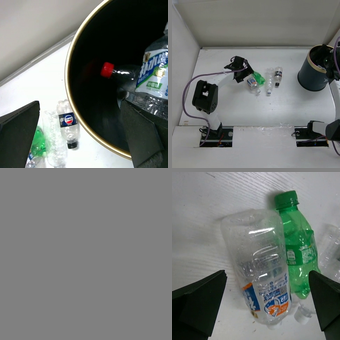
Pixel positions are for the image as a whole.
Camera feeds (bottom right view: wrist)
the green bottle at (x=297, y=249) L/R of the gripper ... right
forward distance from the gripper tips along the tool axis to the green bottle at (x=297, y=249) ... 4 centimetres
